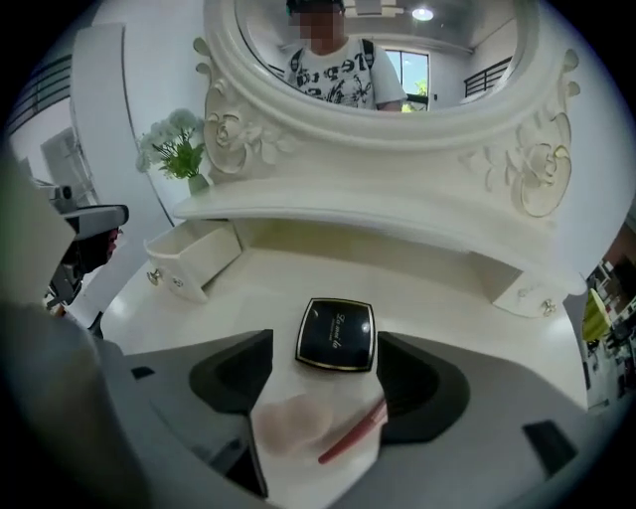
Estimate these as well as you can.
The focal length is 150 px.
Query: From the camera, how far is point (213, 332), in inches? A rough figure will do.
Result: 5
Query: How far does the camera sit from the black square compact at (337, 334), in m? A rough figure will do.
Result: 0.12
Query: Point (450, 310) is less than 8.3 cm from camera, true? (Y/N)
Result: N
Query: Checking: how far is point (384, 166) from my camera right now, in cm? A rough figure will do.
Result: 18
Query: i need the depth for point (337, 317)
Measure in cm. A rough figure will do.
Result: 13
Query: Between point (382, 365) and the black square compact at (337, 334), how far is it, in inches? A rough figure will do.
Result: 2
